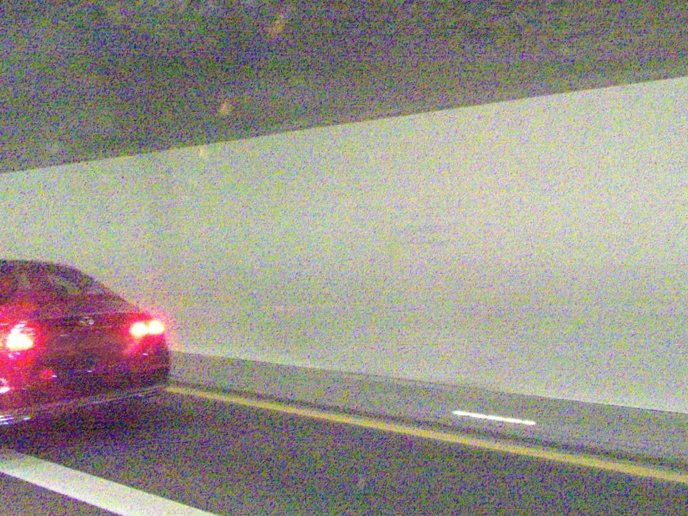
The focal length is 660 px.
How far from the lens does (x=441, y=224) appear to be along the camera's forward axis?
7.59 metres

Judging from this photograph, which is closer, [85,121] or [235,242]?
[235,242]

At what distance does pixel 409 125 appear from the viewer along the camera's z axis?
7.61m

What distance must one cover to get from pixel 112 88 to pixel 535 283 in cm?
730

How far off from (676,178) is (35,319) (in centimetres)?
541

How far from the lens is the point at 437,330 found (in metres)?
7.48

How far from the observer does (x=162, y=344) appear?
530cm

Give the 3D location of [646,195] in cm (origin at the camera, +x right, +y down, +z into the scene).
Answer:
(291, -58, 596)

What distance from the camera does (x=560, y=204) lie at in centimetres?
657

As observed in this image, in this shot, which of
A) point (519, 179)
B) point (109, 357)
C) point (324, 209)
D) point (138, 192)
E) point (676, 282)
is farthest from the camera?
point (138, 192)

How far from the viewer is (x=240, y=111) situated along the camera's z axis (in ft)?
30.5

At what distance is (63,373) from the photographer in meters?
4.92

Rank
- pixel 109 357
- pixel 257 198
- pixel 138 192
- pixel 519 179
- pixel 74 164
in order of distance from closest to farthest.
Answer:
pixel 109 357 < pixel 519 179 < pixel 257 198 < pixel 138 192 < pixel 74 164

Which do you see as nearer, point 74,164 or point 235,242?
point 235,242

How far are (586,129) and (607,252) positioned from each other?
1201mm

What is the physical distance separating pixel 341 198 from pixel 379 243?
83cm

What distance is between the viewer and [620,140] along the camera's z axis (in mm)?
6025

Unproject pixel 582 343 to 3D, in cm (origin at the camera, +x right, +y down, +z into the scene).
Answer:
(238, 84, 631)

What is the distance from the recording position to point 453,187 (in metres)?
7.41

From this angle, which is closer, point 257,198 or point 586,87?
point 586,87

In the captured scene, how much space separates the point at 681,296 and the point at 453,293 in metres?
2.55

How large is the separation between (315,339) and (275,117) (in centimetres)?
286

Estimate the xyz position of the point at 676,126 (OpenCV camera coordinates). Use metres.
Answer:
(3.07, -1.17, 5.65)
